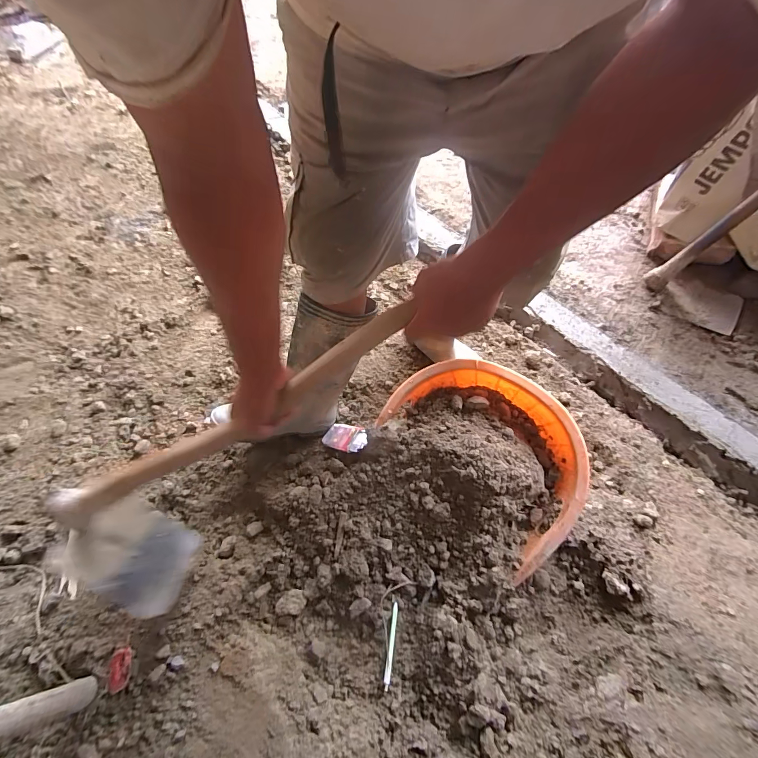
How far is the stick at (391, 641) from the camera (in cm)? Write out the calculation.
Endpoints: (396, 600), (385, 691)
Actual size ≈ 17.5 cm
Size in the image = sqrt((396 - 385)^2 + (691 - 600)^2) = 92 px
Focal length ≈ 370 px
Distance from the camera = focal length * actual size / size in the image = 370 * 17.5 / 92 = 70.4 cm
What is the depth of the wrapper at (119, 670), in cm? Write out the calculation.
Endpoints: (123, 647), (115, 694)
Actual size ≈ 8.5 cm
Size in the image = sqrt((123 - 115)^2 + (694 - 647)^2) = 48 px
Distance from the camera = focal length * actual size / size in the image = 370 * 8.5 / 48 = 65.5 cm
